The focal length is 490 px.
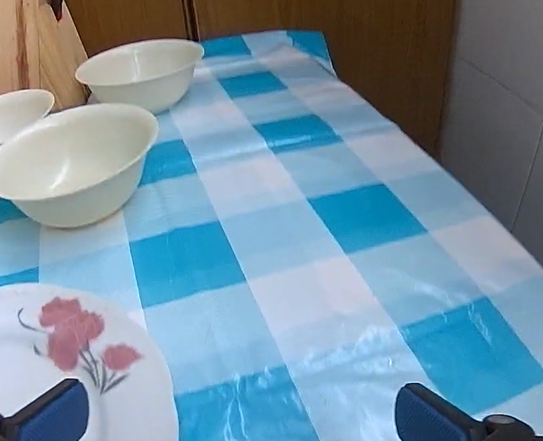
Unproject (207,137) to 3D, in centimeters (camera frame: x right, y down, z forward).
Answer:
(-5.0, -6.6, 38.5)

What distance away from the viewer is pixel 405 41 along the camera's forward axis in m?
0.647

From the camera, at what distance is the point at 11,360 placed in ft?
0.680

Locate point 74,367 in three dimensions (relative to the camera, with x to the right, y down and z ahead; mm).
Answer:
(-89, 65, 203)

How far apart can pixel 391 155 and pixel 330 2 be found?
0.322 meters

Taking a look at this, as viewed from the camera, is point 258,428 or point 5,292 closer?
point 258,428

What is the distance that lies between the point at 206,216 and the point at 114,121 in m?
0.103

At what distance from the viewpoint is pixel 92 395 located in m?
0.191

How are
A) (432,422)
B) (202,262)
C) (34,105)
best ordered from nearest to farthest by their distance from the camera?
(432,422)
(202,262)
(34,105)

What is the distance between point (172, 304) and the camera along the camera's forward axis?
0.244 meters

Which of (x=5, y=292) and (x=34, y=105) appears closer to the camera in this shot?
(x=5, y=292)

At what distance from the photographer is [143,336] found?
209mm

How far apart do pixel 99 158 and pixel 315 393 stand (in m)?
0.229

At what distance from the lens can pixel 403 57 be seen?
2.168 ft

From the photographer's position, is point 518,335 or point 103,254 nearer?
point 518,335

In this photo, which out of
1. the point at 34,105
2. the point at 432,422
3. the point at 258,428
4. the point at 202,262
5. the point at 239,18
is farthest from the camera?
the point at 239,18

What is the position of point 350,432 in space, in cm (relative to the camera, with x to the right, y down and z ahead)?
(3.3, 8.4, 18.4)

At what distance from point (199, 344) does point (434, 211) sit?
16.7cm

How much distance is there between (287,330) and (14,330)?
136 millimetres

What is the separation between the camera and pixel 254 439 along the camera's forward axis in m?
0.183

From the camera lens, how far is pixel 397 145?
0.365 metres

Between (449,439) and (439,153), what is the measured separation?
29.80 inches

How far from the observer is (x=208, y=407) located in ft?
0.644
